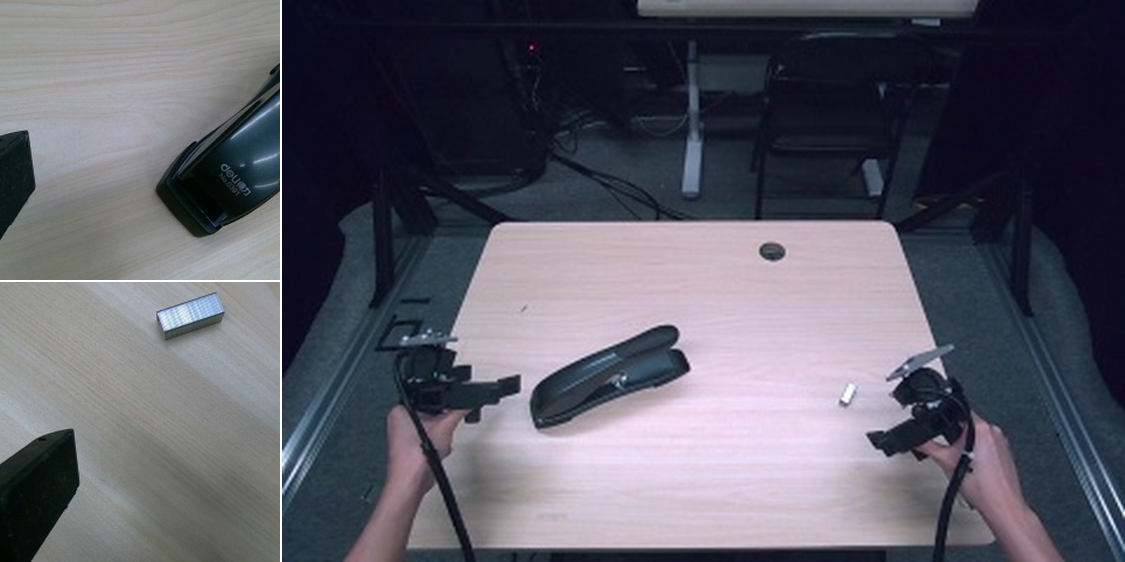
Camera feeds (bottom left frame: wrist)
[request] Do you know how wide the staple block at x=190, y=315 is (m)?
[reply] 0.015 m or so.
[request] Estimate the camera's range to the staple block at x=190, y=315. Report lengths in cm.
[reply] It's 13.2 cm away.
